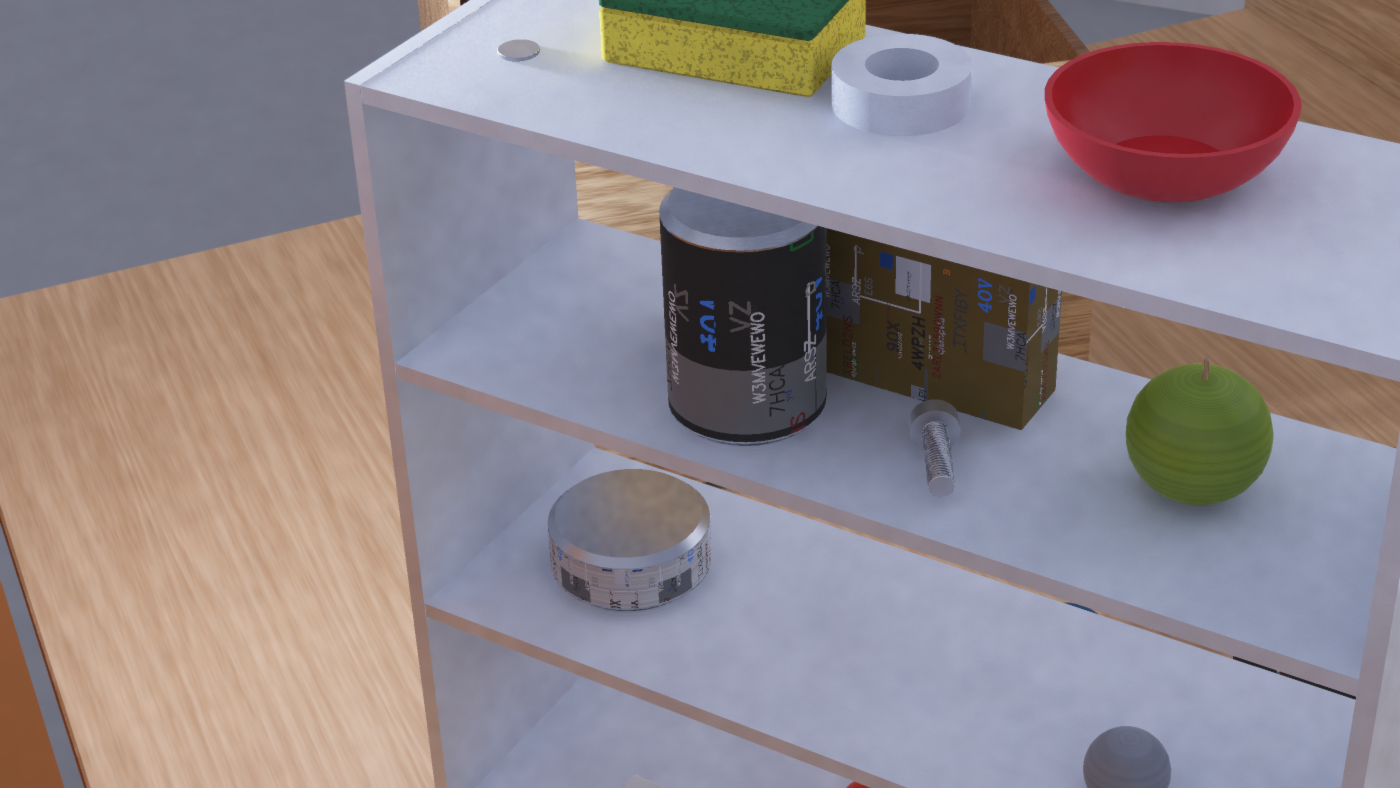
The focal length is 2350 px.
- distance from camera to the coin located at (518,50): 42.5 inches.
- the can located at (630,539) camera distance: 47.6 inches.
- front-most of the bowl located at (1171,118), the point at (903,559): The bowl located at (1171,118).
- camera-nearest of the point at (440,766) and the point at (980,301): The point at (980,301).
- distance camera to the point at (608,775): 52.4 inches.
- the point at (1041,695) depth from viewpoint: 45.3 inches.
